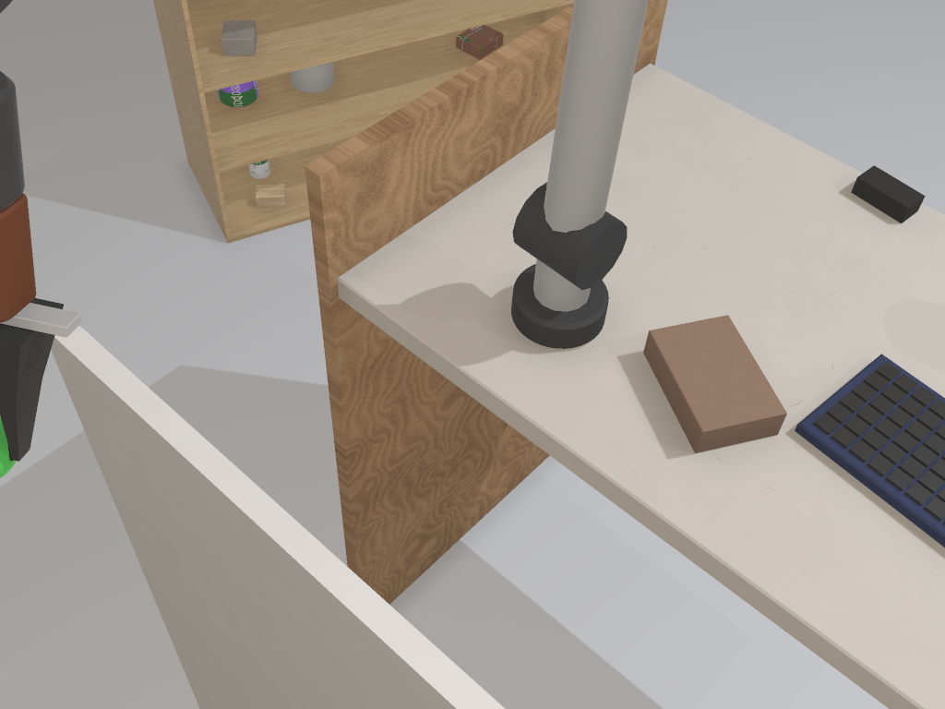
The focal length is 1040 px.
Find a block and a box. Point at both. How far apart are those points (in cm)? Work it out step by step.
Block: at (888, 194), depth ≈ 111.7 cm
Box: at (713, 383), depth ≈ 92.3 cm
Difference in the image plane ≈ 30.6 cm
Depth difference = 111.7 - 92.3 = 19.4 cm
Straight-line distance = sqrt(difference in the image plane^2 + depth difference^2) = sqrt(30.6^2 + 19.4^2) = 36.2 cm
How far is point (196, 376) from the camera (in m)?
1.932
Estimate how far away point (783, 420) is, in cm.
91.3
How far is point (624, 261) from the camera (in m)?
1.067
